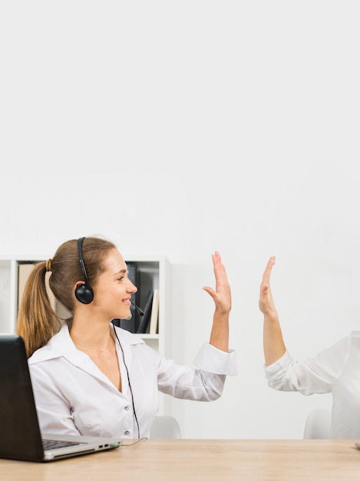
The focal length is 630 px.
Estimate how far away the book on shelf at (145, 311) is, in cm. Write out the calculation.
Opposite edges: (150, 291), (142, 333)
Actual size ≈ 24.8 cm
Size in pixels = sqrt((150 - 142)^2 + (333 - 291)^2) = 43 px
Distance from the camera = focal length * actual size / size in pixels = 630 * 24.8 / 43 = 363.3 cm
